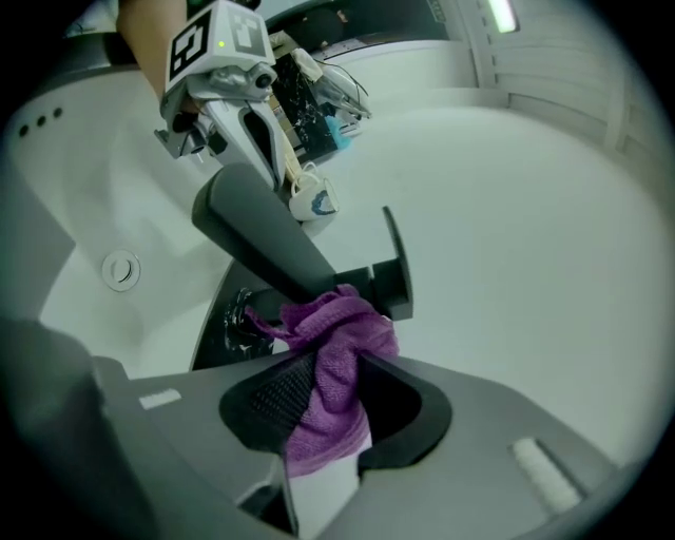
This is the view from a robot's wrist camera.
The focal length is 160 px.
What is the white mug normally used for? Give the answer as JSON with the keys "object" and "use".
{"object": "white mug", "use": "holding drinks"}

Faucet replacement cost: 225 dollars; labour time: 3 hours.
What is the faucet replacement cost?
The faucet replacement cost is 225 dollars.

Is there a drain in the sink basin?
Yes, there is a round drain in the basin.

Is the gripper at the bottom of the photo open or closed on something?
Closed on a purple cloth

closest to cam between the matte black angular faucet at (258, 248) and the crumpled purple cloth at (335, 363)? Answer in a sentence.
Between the matte black angular faucet at (258, 248) and the crumpled purple cloth at (335, 363), the one more in the foreground is the matte black angular faucet.

